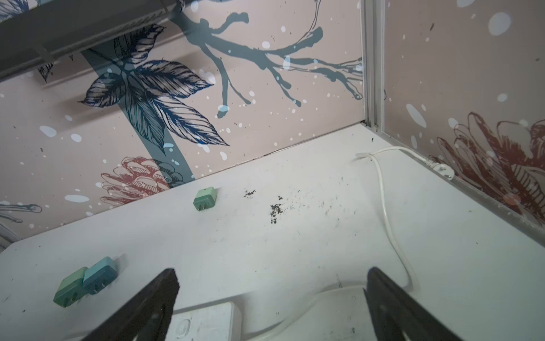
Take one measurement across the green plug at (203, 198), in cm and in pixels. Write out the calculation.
Real size ≈ 5.2 cm
Edges: (193, 202), (216, 195)
Apparent size = √((216 − 193)² + (202 − 195)²) = 24 px
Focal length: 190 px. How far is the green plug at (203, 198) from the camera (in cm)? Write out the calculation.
Depth = focal length × real size / apparent size = 190 × 5.2 / 24 = 41.2 cm
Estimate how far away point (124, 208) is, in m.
0.553
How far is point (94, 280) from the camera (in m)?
0.332
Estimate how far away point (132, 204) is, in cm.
56.0
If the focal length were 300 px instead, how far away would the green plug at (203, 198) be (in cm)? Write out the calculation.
Depth = focal length × real size / apparent size = 300 × 5.2 / 24 = 65.0 cm
